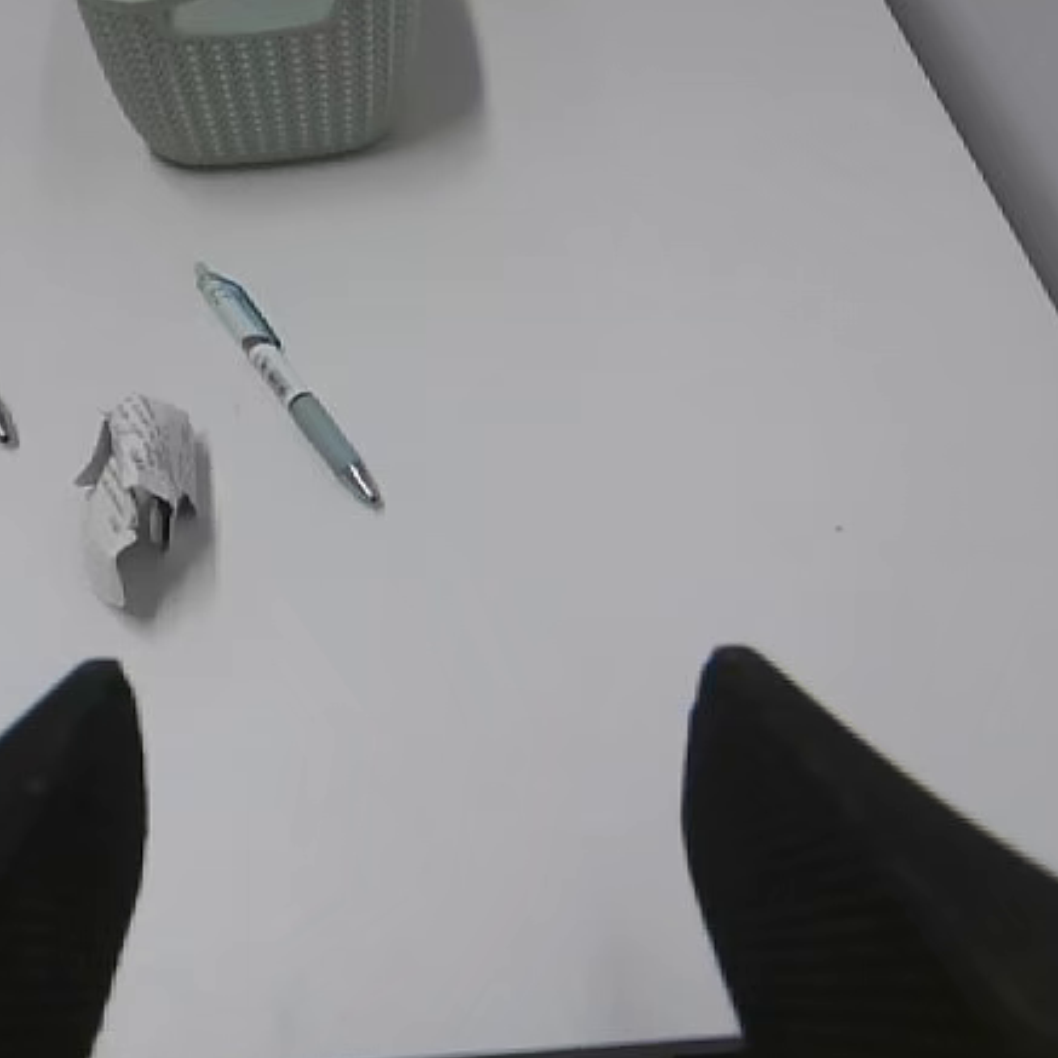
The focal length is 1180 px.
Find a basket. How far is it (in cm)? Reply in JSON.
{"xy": [277, 56], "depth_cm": 48.7}
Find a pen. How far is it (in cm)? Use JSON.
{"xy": [228, 299], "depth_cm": 48.1}
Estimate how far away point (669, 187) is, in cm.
52.2
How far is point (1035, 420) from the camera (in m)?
0.436
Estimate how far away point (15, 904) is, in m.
0.087
